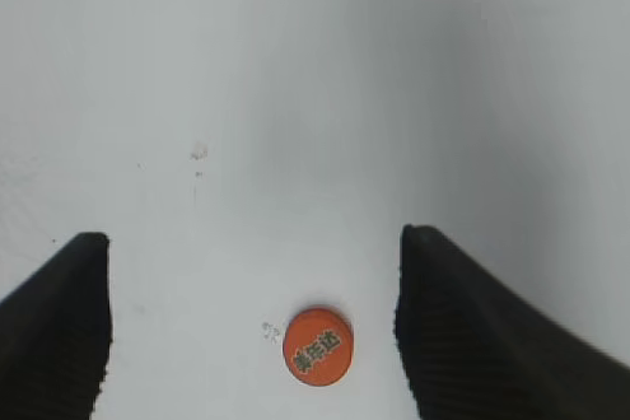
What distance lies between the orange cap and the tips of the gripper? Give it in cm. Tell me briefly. I estimate 14.6 centimeters.
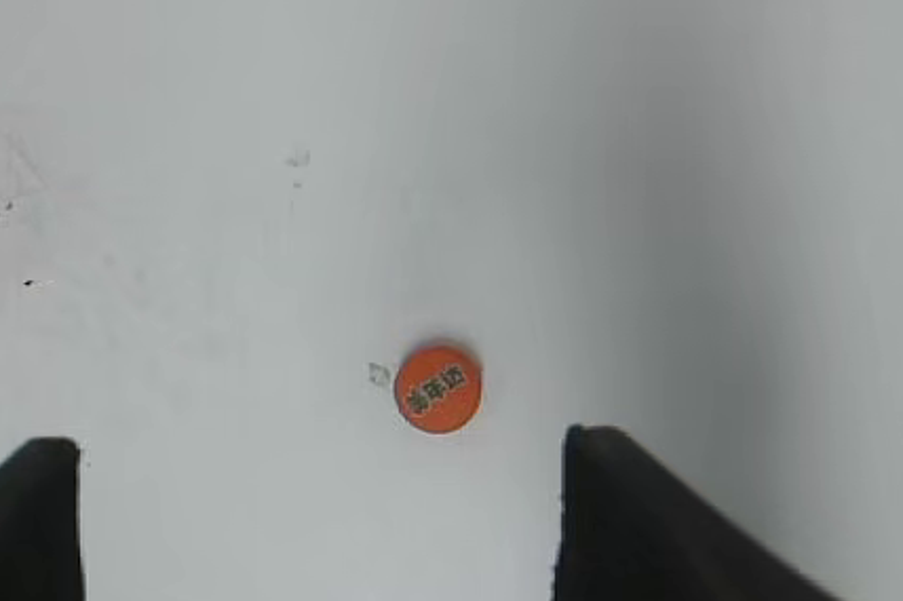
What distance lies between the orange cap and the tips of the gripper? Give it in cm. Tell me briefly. I estimate 22.1 centimeters.
